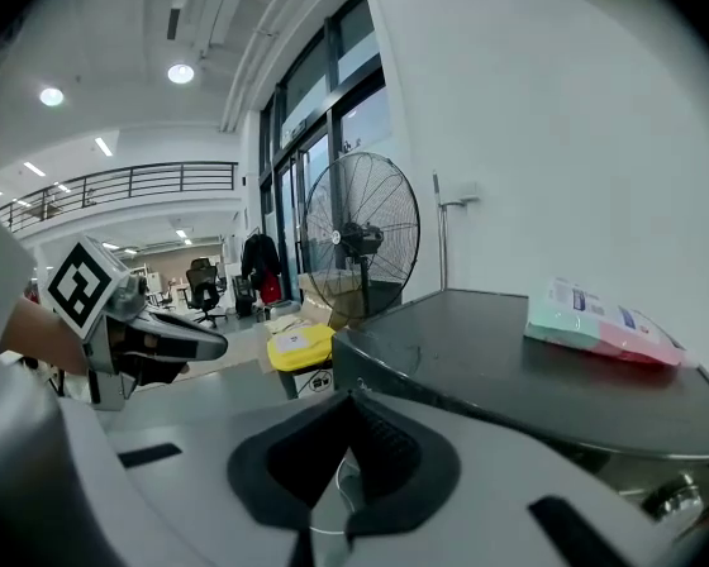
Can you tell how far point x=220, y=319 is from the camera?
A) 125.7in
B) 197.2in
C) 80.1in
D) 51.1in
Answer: A
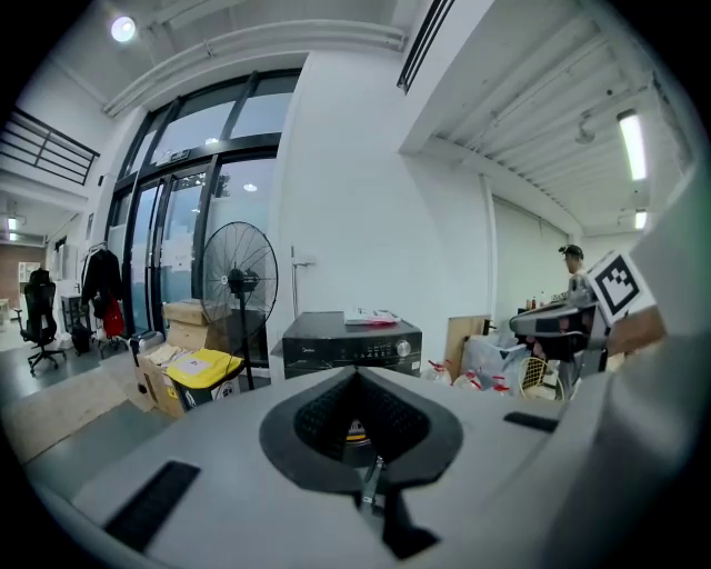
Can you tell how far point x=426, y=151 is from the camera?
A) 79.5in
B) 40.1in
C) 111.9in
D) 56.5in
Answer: D
